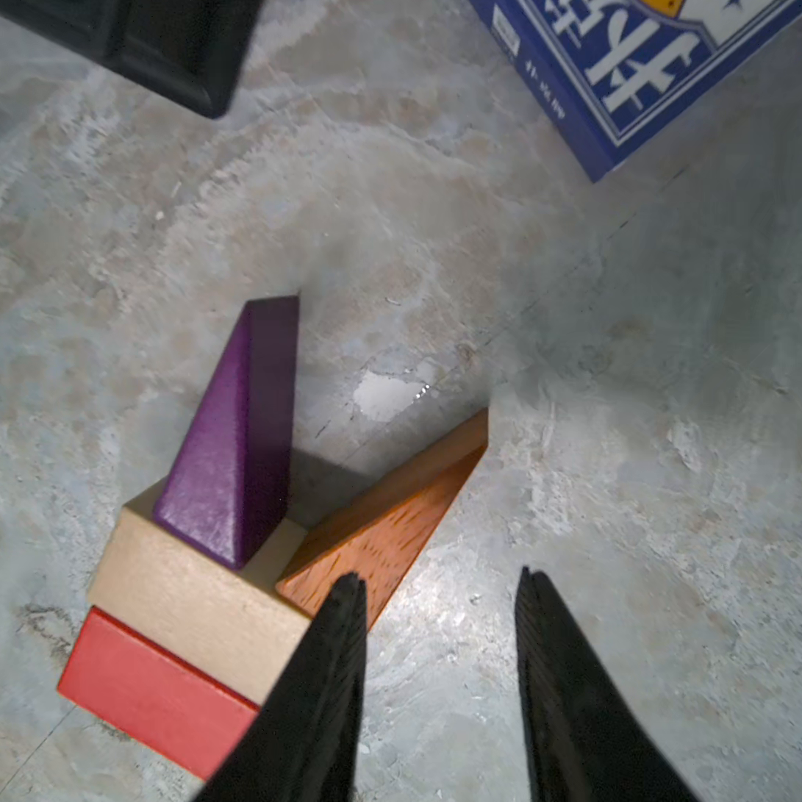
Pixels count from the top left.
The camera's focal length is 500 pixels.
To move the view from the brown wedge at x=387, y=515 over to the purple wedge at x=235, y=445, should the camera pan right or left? Left
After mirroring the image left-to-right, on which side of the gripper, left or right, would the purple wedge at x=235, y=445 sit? Right
